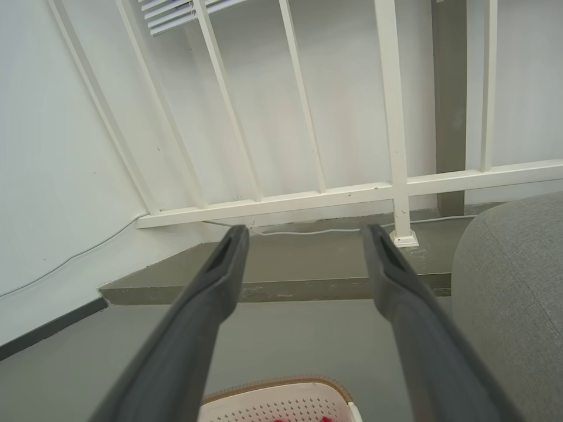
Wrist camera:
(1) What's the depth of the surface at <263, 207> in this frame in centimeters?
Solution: 84.2
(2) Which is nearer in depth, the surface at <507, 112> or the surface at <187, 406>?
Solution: surface at <187, 406>
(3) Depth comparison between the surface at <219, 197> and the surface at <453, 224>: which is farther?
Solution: surface at <219, 197>
